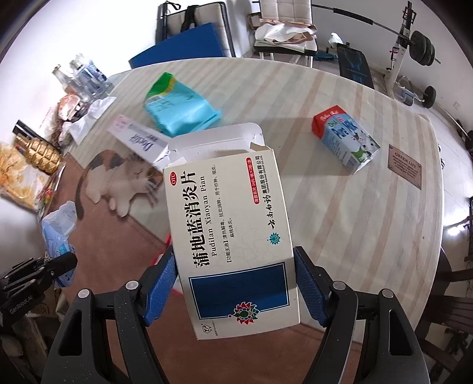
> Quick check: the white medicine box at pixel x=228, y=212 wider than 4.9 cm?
yes
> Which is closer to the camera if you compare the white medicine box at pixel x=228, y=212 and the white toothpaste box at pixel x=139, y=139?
The white medicine box is closer to the camera.
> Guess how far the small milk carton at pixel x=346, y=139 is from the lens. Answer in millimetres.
Approximately 185 mm.
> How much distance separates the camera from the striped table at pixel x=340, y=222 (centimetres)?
18.9 cm or so.
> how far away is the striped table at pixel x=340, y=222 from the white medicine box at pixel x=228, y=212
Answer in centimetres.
approx 15.5 cm
